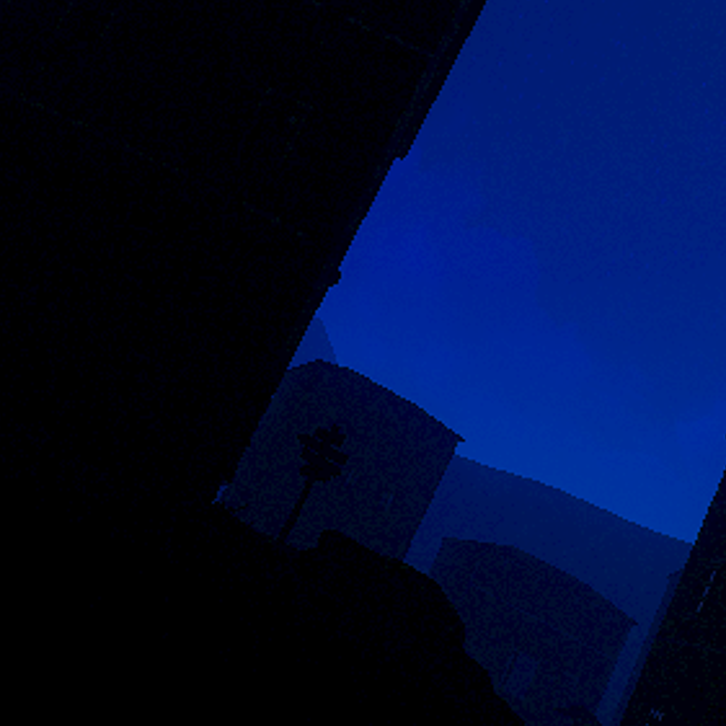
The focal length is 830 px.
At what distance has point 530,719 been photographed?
41.7 meters

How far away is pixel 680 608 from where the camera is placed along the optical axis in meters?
24.1

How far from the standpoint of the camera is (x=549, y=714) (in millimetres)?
44316

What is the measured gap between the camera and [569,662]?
44.9 m

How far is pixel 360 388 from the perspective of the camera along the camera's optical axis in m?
42.3

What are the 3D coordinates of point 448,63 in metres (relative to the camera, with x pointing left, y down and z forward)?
(-1.70, -6.52, 18.54)

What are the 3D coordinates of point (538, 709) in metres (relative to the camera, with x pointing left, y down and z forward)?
(-8.24, 17.19, 44.27)

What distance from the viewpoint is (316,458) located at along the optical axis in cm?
2098

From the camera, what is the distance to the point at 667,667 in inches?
908

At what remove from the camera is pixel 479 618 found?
44510mm

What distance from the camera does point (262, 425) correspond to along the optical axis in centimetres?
4757
